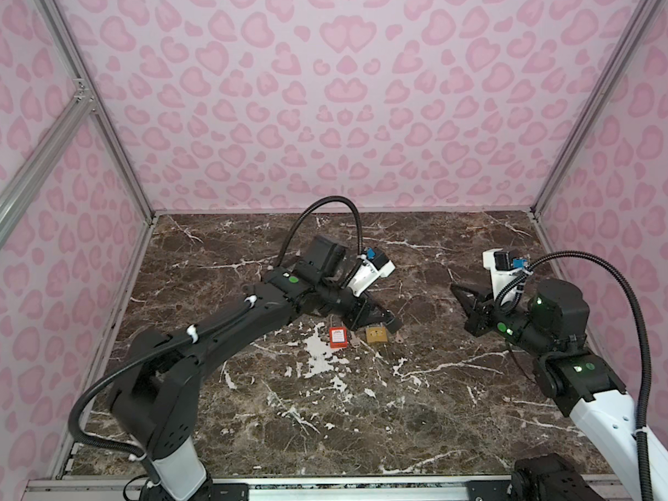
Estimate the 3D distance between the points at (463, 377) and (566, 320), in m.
0.40
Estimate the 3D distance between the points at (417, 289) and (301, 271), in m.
0.47
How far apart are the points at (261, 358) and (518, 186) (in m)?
0.89
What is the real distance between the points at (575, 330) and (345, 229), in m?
0.71
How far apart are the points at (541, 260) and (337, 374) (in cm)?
49.1
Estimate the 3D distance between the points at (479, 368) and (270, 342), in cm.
47.9
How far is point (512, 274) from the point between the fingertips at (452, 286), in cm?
13.2
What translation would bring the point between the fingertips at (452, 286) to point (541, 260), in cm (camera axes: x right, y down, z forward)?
9.3, -5.3, -13.5
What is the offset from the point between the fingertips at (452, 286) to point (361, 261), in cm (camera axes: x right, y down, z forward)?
-17.3, -4.7, -4.3
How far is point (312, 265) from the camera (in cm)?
66.9
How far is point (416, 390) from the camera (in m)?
0.89
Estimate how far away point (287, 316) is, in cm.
60.8
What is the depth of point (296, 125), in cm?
105.4
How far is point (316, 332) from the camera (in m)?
0.97
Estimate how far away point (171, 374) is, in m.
0.45
